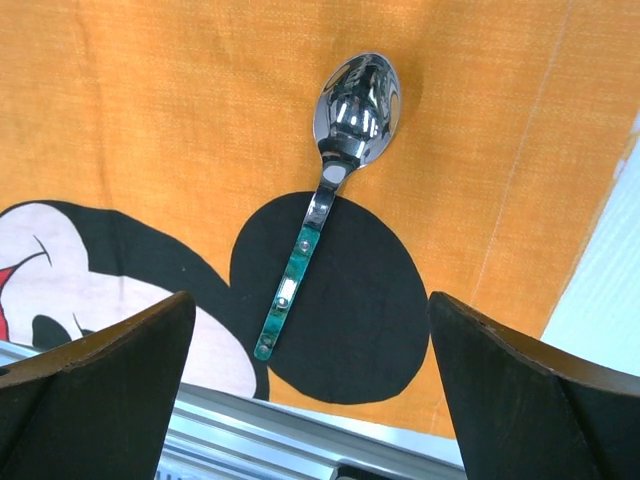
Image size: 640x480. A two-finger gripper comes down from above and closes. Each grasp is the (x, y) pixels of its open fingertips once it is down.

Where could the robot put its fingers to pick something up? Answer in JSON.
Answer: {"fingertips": [[288, 185], [356, 219]]}

